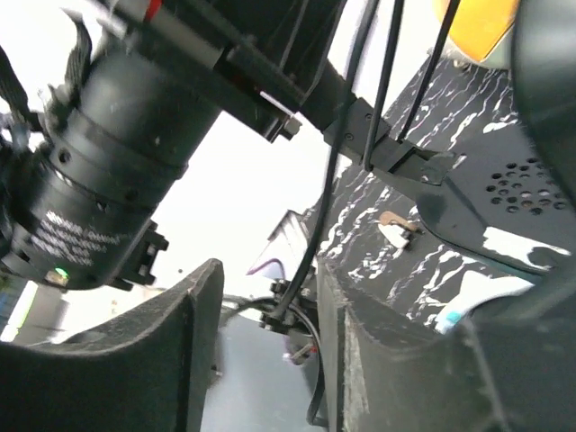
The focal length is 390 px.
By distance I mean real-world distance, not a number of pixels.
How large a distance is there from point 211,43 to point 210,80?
1.3 cm

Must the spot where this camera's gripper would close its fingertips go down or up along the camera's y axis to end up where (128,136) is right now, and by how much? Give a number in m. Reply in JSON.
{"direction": "up", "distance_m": 0.050}

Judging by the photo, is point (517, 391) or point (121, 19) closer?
point (517, 391)

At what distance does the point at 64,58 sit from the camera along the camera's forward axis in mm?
667

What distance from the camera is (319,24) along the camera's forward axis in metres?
0.177

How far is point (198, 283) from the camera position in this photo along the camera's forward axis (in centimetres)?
11.8

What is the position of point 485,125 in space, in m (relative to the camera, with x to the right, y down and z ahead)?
(0.293, -0.134, 0.577)

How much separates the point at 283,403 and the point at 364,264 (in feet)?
0.958

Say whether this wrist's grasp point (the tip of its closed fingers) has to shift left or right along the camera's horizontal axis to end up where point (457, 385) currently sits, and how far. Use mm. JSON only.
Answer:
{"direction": "right", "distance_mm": 26}

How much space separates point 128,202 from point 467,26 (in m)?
0.479

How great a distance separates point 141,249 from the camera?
475 millimetres

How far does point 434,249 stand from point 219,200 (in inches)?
19.46

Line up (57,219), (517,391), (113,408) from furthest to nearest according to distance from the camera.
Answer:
1. (57,219)
2. (113,408)
3. (517,391)

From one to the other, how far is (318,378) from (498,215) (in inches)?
22.35

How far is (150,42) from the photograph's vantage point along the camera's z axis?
0.413 ft

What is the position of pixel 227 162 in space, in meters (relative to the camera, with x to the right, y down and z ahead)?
(-0.131, -0.115, 0.841)

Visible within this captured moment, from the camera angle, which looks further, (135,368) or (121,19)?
(121,19)

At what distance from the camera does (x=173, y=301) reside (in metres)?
0.101

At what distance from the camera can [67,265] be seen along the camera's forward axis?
168mm

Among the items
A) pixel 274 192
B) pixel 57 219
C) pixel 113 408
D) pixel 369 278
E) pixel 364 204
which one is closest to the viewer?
pixel 113 408

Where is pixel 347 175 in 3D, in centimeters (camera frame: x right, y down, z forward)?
(12.4, -8.3, 81.5)

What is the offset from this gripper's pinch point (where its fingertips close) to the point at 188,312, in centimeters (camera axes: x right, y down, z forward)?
(-1.9, 0.7, -4.4)

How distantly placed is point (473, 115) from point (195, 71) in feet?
1.881

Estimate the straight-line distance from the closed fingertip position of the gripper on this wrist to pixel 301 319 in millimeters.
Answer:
529

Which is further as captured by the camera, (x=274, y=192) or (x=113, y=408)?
(x=274, y=192)

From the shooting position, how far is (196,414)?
4.37 inches

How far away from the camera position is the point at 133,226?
0.571 feet
